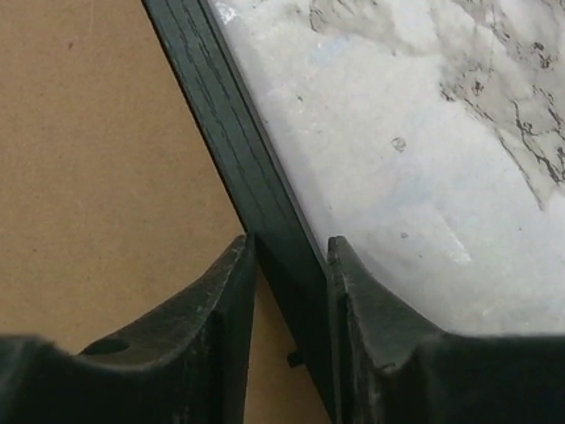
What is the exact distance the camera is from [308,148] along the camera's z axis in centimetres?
16.1

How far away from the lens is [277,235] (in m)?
0.154

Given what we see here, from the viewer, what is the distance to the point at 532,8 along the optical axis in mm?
147

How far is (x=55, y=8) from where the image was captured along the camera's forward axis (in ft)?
0.532

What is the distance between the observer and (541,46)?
0.147 meters

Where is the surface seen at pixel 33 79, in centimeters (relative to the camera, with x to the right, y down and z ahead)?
(-7.8, -4.2, 16.5)

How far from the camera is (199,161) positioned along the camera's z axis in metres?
0.160

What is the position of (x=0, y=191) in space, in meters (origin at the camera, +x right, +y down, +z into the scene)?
(-0.089, -0.007, 0.169)

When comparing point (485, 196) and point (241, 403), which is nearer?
point (241, 403)

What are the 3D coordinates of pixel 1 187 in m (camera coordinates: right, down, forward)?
(-0.089, -0.008, 0.169)

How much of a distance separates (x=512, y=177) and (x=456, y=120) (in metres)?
0.024

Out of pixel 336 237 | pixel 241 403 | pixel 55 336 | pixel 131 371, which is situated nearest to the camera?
pixel 131 371

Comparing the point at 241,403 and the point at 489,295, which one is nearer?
the point at 241,403

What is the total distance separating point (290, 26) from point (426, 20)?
0.042 m

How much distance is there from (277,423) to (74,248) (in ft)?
0.274

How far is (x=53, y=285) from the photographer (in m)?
0.168

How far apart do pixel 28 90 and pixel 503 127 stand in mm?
148

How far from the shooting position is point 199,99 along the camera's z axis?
0.508ft

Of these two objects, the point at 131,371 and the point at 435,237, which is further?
the point at 435,237

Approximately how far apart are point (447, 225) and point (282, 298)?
55mm

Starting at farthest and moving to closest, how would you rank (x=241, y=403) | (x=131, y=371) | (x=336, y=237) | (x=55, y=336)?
(x=55, y=336) → (x=336, y=237) → (x=241, y=403) → (x=131, y=371)

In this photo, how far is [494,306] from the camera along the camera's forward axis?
15.5cm
